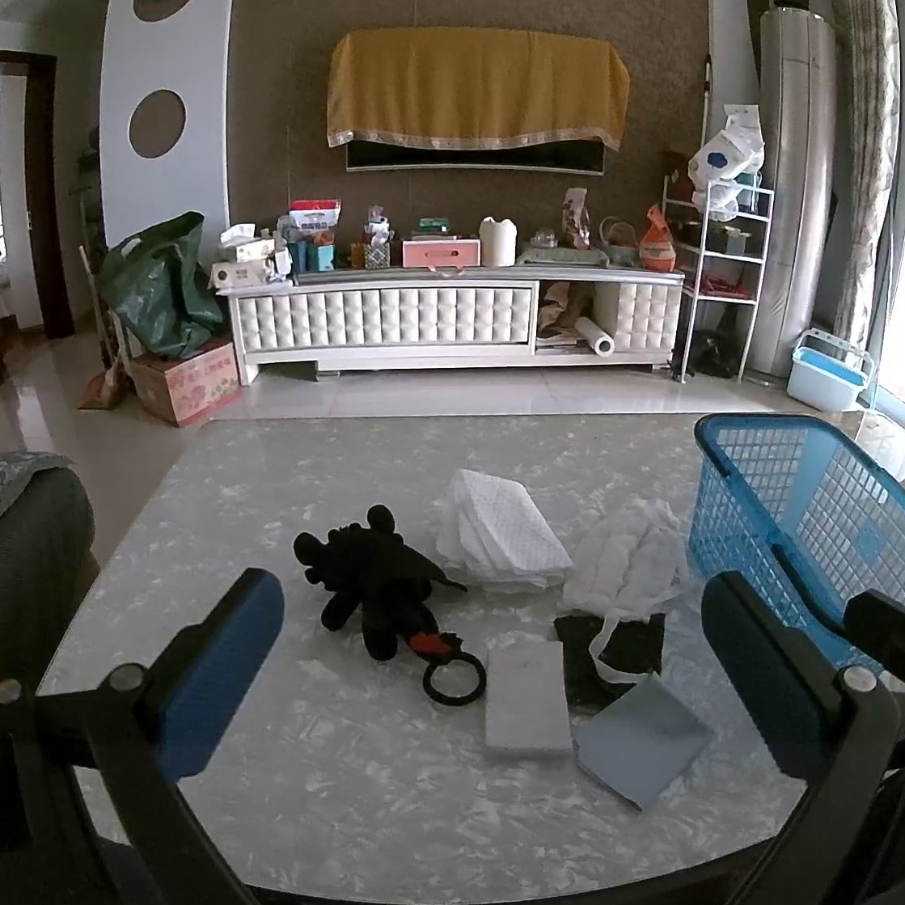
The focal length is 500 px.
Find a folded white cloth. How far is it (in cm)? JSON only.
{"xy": [500, 541], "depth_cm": 41.3}
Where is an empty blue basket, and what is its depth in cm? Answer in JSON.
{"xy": [822, 523], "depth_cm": 40.2}
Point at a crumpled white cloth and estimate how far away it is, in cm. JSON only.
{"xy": [629, 564], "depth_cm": 41.6}
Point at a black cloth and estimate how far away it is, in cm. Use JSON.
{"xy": [611, 653], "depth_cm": 33.9}
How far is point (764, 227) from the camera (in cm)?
162.5
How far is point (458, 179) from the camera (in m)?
1.77
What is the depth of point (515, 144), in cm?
168.8
